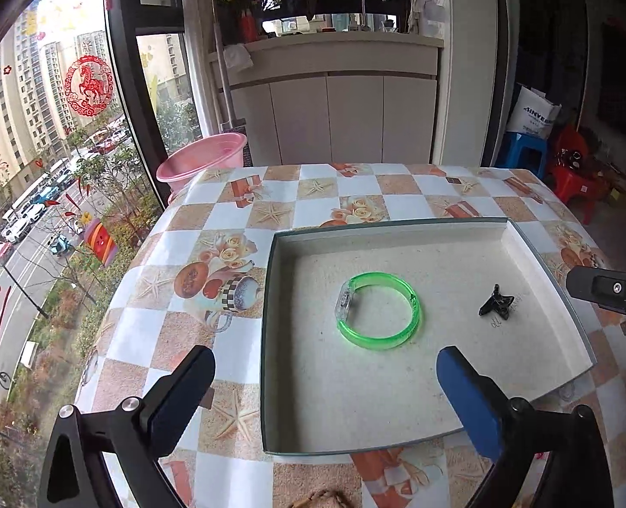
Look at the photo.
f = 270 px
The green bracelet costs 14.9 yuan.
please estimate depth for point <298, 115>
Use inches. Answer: approx. 50.4 inches
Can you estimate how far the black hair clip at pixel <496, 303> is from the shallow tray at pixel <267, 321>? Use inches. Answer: approx. 8.3 inches
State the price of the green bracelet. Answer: The green bracelet costs 14.9 yuan.
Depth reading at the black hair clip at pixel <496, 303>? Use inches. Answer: approx. 8.2 inches
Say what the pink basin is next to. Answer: the window
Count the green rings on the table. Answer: one
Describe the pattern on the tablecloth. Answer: checks with starfish and flowers
